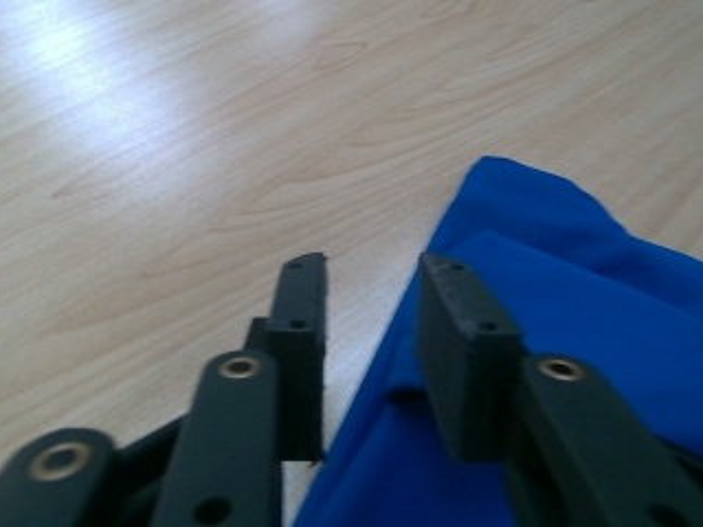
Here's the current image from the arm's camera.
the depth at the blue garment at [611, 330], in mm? 126 millimetres
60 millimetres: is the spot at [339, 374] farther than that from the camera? yes
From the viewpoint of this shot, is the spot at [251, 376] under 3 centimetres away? no
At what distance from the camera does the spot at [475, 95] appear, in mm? 209 millimetres
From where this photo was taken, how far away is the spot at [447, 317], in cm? 8.3 centimetres
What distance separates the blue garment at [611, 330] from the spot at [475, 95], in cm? 12.4 centimetres
